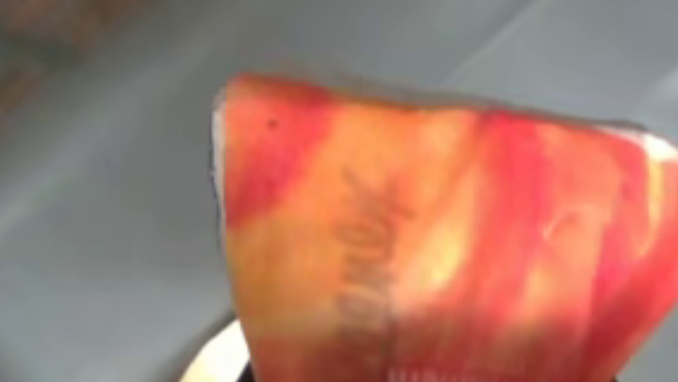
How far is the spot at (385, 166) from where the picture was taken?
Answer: It's roughly 7.3cm from the lens.
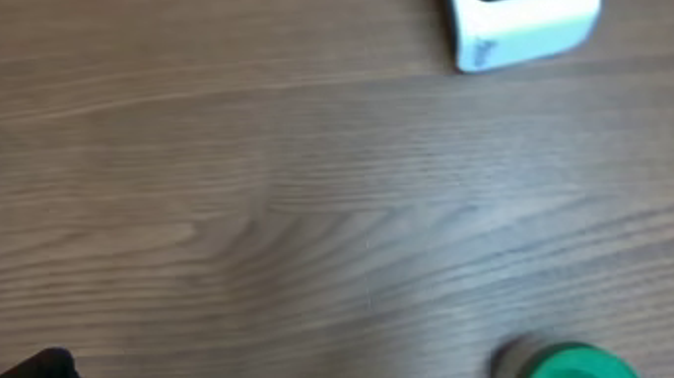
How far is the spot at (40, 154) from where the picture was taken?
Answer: It's roughly 44.9cm from the lens.
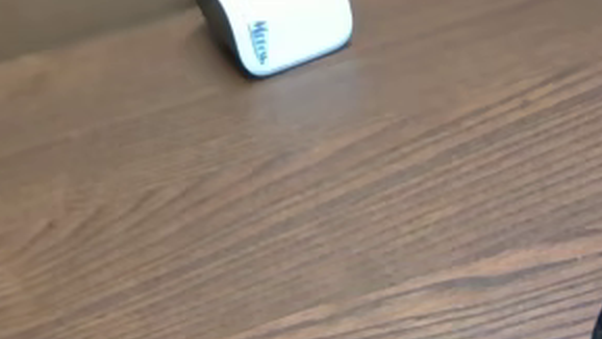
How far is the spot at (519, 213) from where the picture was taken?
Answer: It's roughly 35.0cm from the lens.
